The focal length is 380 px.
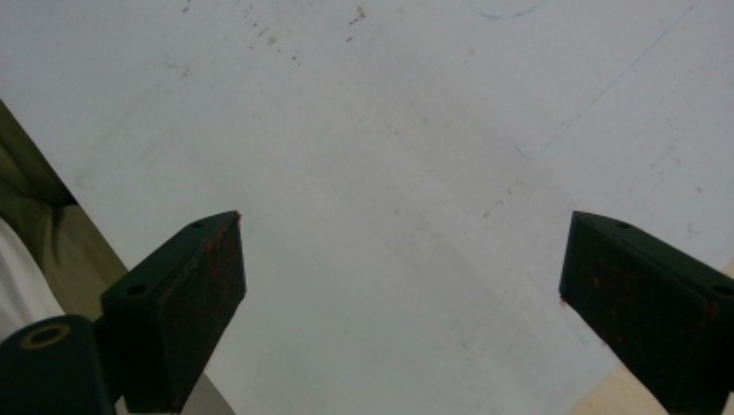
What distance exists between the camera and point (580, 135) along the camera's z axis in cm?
24.8

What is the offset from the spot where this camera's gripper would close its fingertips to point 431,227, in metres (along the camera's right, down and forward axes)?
(0.035, 0.007, 0.140)

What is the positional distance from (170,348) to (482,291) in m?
0.21

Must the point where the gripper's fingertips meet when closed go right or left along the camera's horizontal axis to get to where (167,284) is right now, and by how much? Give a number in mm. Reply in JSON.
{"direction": "left", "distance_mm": 43}

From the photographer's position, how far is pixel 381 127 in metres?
0.26

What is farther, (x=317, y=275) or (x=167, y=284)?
(x=317, y=275)

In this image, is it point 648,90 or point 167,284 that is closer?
point 167,284

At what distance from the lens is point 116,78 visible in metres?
0.29

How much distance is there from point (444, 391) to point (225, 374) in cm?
14.6

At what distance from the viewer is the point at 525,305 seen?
0.24 metres

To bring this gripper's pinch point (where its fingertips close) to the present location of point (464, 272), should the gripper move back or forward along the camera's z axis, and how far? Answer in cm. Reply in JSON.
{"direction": "forward", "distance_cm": 13.3}

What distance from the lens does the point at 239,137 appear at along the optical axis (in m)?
0.27

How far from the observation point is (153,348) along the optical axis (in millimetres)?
63

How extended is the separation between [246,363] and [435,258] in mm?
147

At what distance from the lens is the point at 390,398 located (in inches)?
9.47

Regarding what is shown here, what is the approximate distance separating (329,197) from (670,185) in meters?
0.22

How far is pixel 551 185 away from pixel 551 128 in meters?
0.04

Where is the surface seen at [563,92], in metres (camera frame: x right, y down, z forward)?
(0.133, -0.078, 0.253)

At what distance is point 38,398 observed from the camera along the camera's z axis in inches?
1.89

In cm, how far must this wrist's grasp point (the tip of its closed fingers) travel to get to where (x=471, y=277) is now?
15.0

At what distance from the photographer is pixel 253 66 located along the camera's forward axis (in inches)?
10.85

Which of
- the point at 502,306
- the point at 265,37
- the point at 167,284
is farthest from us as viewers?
the point at 265,37

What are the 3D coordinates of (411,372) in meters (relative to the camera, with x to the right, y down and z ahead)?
(0.029, 0.106, 0.241)

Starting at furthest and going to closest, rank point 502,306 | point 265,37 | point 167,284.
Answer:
point 265,37, point 502,306, point 167,284

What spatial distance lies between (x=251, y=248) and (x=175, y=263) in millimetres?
199

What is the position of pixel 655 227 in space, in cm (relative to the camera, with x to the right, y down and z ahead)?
(18.1, 1.3, 23.4)
